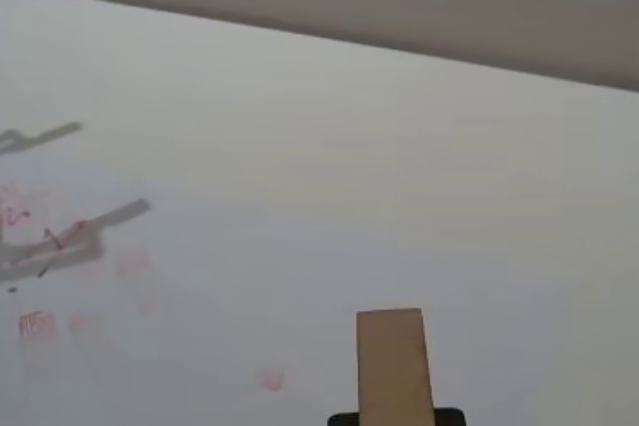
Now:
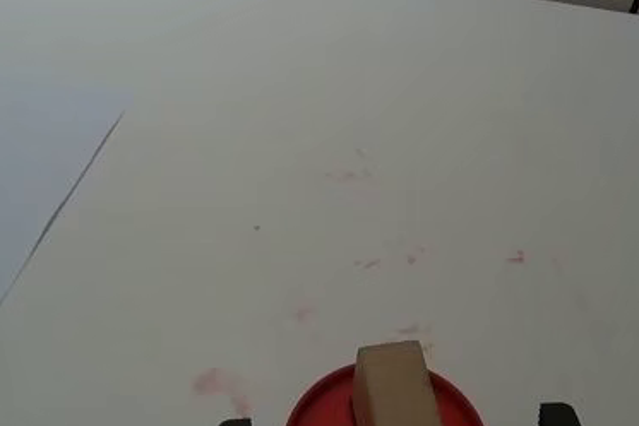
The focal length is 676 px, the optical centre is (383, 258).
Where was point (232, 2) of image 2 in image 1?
[622, 173]
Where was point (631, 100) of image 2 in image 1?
out of view
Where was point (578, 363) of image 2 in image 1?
out of view
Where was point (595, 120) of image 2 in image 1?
out of view
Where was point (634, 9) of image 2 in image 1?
out of view
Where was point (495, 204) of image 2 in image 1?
out of view
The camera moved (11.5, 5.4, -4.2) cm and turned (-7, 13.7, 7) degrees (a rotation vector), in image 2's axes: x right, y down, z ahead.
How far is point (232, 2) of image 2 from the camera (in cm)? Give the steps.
Same point in image 1: (622, 173)
Lens distortion: small
Without the rotation = (622, 173) rotated by (7, -13.7, -7) degrees = (439, 76)
Shift in x = 439 - 232 = 207 px
Pixels from centre = 439 - 383 = 56 px
Depth = (focal length * move right - pixels from centre * move ahead) / shift = (676 * 11.5 - 56 * (-4.2)) / 207 = (7774 - (-235.2)) / 207 = 8009.2 / 207 = 38.7 cm
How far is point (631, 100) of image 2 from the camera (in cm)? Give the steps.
Same point in image 1: out of view, so can't triangulate
Depth by eye ≈ 35.9 cm
